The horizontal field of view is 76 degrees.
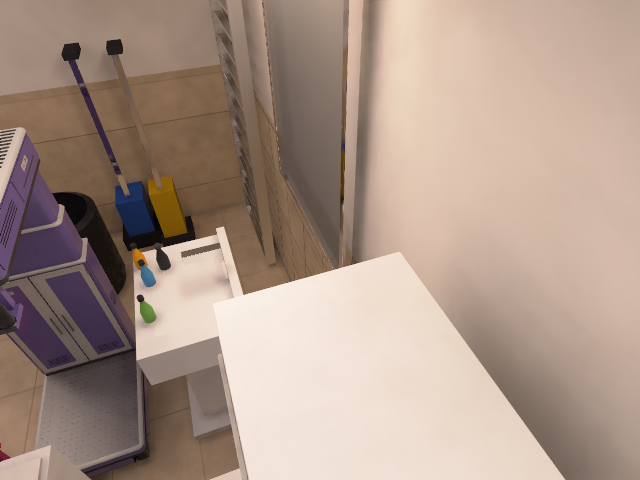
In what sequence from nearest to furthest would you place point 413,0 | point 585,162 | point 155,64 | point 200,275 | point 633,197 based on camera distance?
point 633,197, point 585,162, point 413,0, point 200,275, point 155,64

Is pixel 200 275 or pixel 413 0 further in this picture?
pixel 200 275

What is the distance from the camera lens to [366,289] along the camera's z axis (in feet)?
2.16

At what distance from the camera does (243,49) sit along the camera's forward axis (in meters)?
2.08

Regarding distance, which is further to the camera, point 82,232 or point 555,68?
point 82,232

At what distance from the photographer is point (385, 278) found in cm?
67.6

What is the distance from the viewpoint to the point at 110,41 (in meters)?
2.44

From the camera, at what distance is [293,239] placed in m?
2.56

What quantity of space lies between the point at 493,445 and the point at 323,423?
0.20 meters

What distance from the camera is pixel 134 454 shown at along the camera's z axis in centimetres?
206.0

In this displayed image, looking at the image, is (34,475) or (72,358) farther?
(72,358)

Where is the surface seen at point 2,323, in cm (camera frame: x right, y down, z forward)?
(-92.8, 24.4, 120.1)

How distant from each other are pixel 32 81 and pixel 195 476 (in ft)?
8.42

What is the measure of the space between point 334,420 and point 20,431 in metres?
2.60

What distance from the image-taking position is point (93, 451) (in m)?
2.02

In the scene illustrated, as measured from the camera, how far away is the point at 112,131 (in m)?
2.97

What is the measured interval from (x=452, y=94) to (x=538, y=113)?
19.5 centimetres

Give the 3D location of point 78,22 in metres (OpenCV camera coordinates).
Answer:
(-1.468, -1.322, 2.500)

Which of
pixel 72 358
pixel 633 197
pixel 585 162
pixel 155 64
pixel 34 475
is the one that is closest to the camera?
pixel 633 197

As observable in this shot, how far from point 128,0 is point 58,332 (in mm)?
1990

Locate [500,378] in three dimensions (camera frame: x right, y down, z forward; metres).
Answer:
(0.347, 0.266, 0.790)

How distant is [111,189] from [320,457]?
3294mm

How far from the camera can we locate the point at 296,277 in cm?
280.6
